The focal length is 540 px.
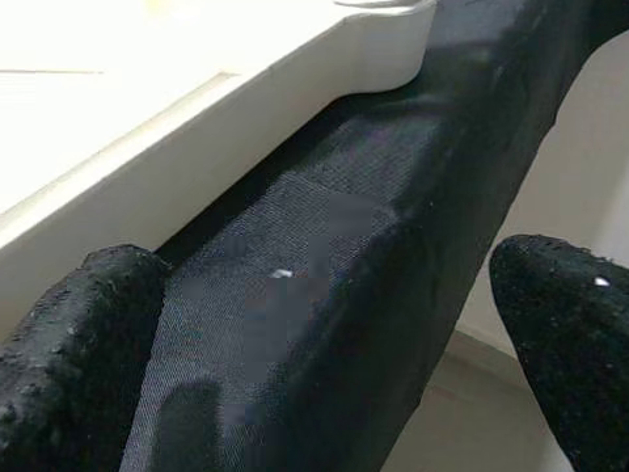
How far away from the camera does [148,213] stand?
147 millimetres

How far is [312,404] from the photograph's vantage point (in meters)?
0.14

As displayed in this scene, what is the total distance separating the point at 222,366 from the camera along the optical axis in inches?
5.22

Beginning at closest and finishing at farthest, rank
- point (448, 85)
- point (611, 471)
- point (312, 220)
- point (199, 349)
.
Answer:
point (611, 471), point (199, 349), point (312, 220), point (448, 85)

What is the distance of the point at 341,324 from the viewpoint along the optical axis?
0.483 ft

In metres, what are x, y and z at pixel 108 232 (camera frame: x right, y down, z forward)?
(-0.054, -0.001, 0.134)

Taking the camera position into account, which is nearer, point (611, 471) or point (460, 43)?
point (611, 471)

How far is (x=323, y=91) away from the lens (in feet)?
0.66

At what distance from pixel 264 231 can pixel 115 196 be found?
5.0 centimetres

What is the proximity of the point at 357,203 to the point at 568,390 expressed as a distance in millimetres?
102

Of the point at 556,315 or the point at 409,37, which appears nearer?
the point at 556,315

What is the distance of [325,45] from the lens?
7.44 inches

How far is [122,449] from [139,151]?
7.7 cm

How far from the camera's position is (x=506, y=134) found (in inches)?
9.77

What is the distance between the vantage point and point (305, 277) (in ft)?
0.50

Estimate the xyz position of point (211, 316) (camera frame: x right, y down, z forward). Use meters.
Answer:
(-0.029, 0.022, 0.143)

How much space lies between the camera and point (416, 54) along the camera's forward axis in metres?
0.21

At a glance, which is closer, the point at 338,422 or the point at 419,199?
the point at 338,422

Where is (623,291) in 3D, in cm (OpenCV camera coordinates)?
(4.3, 0.8, 7.4)

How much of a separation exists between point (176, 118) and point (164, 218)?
3.0cm

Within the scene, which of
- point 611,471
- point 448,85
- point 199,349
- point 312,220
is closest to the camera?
point 611,471

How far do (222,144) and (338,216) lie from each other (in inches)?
1.73

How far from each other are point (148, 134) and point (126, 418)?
8.2 cm
